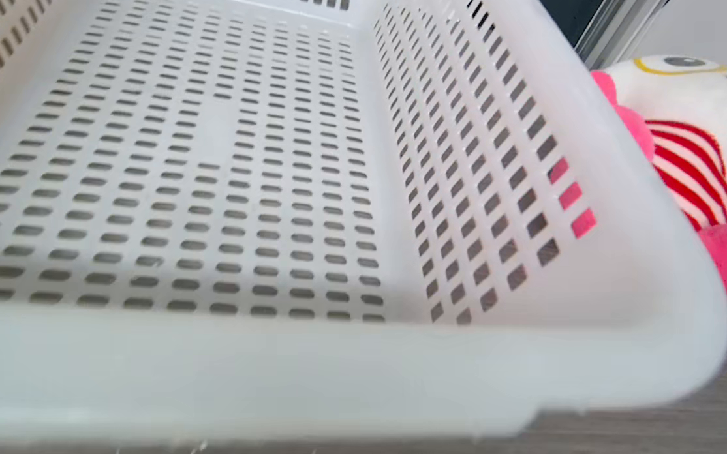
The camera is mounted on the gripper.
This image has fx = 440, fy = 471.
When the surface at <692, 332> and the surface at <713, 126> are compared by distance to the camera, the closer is the surface at <692, 332>.
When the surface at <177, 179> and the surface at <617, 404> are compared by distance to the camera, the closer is the surface at <617, 404>.
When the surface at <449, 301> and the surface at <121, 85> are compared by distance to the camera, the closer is the surface at <449, 301>.
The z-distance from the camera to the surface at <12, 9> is 21.5 cm.
